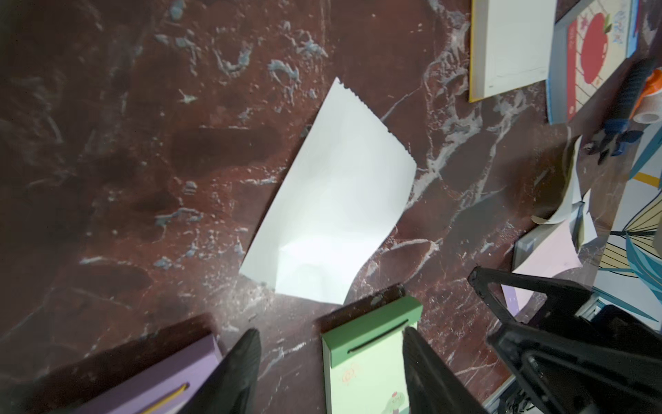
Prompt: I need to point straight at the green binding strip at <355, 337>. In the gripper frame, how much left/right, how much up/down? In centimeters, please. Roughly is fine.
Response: 2 centimeters to the right, then 8 centimeters down

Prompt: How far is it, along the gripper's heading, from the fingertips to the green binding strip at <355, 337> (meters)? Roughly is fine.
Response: roughly 0.05 meters

